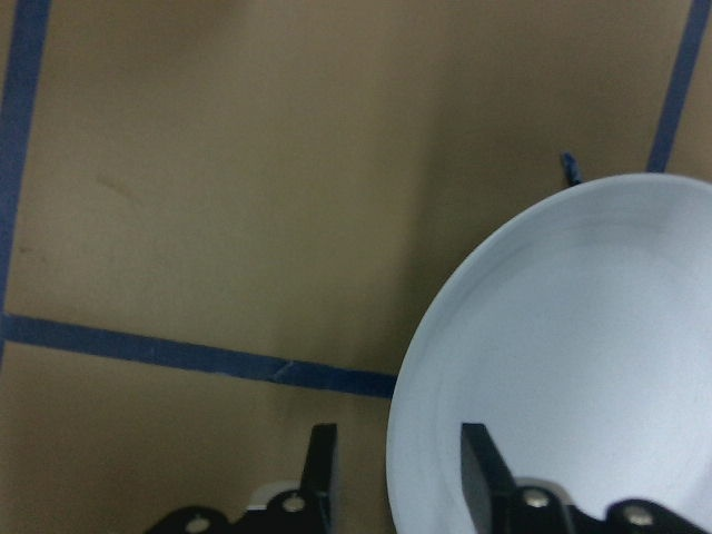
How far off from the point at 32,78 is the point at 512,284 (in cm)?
19.1

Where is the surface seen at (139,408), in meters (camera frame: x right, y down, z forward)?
(-0.082, 0.053, 0.194)

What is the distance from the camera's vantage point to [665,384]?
0.764 feet

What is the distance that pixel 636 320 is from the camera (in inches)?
8.89

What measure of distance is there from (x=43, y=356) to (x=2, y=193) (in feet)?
0.194

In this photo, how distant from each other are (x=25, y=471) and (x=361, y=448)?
0.413 ft

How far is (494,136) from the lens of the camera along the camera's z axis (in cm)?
20.7

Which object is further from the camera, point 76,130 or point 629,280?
point 629,280

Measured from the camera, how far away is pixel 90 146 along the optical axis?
7.11 inches

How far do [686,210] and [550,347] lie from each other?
0.255ft

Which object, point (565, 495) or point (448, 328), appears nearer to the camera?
point (448, 328)

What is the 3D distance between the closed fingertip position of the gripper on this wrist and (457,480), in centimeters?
6.5

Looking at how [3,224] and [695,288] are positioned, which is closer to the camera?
[3,224]

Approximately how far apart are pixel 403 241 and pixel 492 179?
44 millimetres

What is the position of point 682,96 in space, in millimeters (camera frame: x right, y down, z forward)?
(138, -74, 220)

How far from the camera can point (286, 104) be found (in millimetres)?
191

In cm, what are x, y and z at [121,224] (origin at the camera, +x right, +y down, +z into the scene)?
(-8.5, -1.6, 18.6)

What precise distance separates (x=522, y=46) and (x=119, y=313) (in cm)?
18.5

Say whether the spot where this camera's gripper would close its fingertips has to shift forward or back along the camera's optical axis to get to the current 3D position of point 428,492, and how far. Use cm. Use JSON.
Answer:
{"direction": "forward", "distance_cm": 4.4}

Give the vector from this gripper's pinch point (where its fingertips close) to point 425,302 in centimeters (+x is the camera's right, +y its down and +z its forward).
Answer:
(1.5, -4.4, 4.9)

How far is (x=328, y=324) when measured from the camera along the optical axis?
8.00 inches

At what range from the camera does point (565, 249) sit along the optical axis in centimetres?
21.1

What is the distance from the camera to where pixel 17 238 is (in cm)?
18.0

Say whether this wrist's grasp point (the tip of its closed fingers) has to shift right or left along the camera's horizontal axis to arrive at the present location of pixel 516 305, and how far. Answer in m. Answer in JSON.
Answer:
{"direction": "right", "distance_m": 0.053}

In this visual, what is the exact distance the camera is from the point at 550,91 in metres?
0.209
